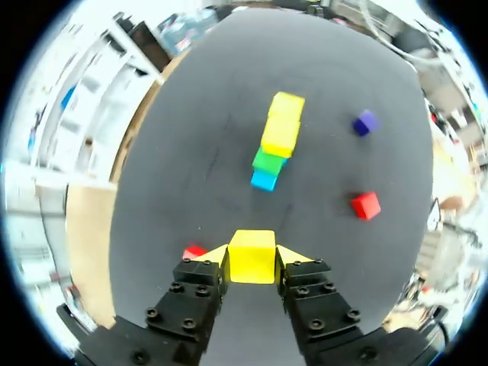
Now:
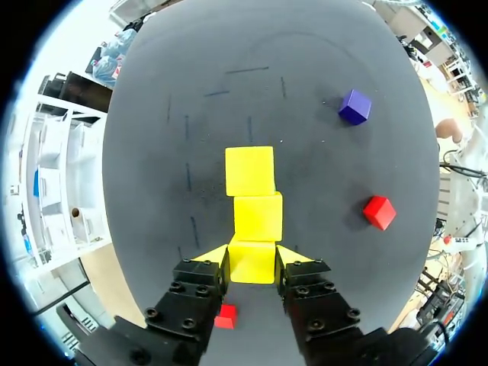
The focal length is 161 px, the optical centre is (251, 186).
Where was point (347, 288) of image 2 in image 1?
hidden
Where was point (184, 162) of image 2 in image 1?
[231, 114]
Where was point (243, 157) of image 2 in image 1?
[285, 99]
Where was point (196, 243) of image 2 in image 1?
[209, 175]
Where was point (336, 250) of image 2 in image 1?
[322, 227]
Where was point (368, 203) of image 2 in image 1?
[358, 195]
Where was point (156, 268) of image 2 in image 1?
[157, 190]
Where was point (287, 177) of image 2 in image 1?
[301, 150]
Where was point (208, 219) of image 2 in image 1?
[229, 159]
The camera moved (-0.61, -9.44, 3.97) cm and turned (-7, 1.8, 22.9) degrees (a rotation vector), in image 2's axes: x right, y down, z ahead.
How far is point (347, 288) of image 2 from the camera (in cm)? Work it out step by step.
Same point in image 1: hidden, so can't triangulate
Depth by eye ≈ 18.0 cm
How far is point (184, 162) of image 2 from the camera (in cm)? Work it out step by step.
Same point in image 1: (231, 114)
Lens distortion: too large to triangulate
Depth by eye ≈ 19.3 cm
